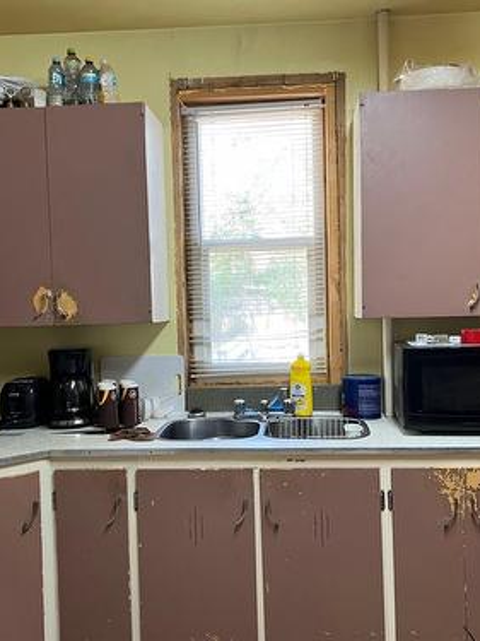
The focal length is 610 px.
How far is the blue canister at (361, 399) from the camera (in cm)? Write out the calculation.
Edges: (362, 374), (362, 419)
True span ≈ 19.0 cm
Span in pixels = 419 - 374 = 45 px
Distance from the camera = focal length · true span / span in pixels = 610 · 19.0 / 45 = 257.6 cm
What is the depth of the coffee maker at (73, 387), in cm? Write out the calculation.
Edges: (69, 347), (71, 427)
True span ≈ 33.7 cm
Span in pixels = √((71 - 69)² + (427 - 347)²) = 80 px
Distance from the camera = focal length · true span / span in pixels = 610 · 33.7 / 80 = 257.0 cm
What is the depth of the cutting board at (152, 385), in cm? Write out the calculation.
Edges: (101, 378), (184, 379)
True span ≈ 37.7 cm
Span in pixels = √((184 - 101)² + (379 - 378)²) = 83 px
Distance from the camera = focal length · true span / span in pixels = 610 · 37.7 / 83 = 277.1 cm
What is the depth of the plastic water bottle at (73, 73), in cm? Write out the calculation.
Edges: (72, 48), (72, 104)
True span ≈ 23.0 cm
Span in pixels = 104 - 48 = 56 px
Distance from the camera = focal length · true span / span in pixels = 610 · 23.0 / 56 = 250.5 cm
